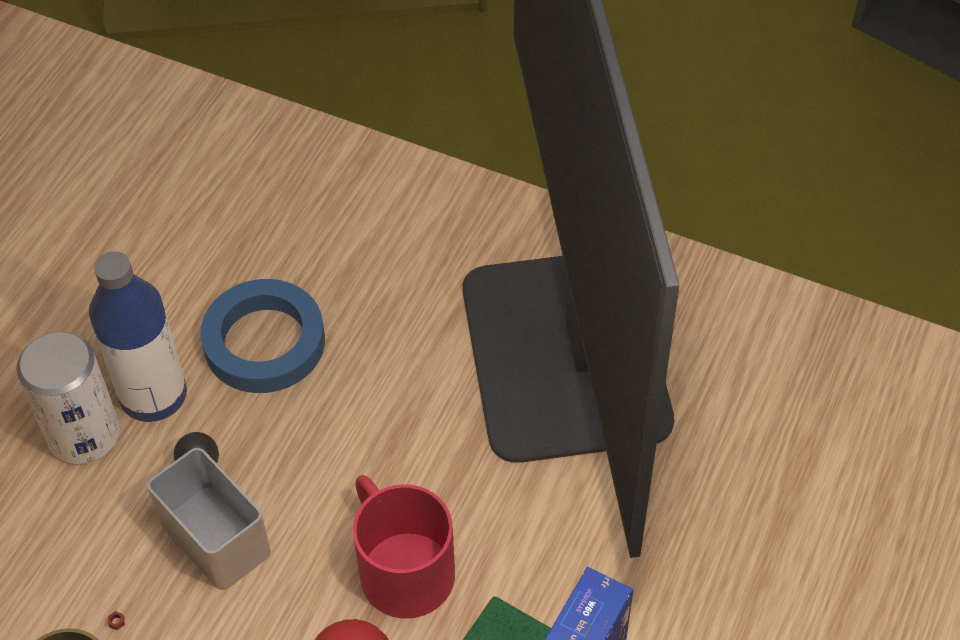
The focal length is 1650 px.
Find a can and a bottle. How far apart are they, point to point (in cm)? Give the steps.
Can: pixel (68, 397), depth ≈ 139.4 cm
Bottle: pixel (136, 341), depth ≈ 140.7 cm
Gap in the image plane ≈ 7.2 cm
Depth gap = 140.7 − 139.4 = 1.3 cm
Distance = √(gap in the image plane² + depth gap²) = √(7.2² + 1.3²) = 7.3 cm
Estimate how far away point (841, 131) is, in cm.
271.0
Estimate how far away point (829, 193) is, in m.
2.634
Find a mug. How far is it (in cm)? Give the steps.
Location: (403, 543)
Edge pixels: (404, 484), (404, 618)
Size in pixels = 618 − 484 = 134 px
Actual size ≈ 11.4 cm
Distance = focal length × actual size ÷ size in pixels = 1650 × 11.4 ÷ 134 = 140.4 cm
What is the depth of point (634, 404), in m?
1.154
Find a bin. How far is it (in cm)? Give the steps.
Location: (210, 518)
Edge pixels: (165, 468), (254, 567)
Size in pixels = √((254 − 165)² + (567 − 468)²) = 133 px
Actual size ≈ 11.4 cm
Distance = focal length × actual size ÷ size in pixels = 1650 × 11.4 ÷ 133 = 141.4 cm
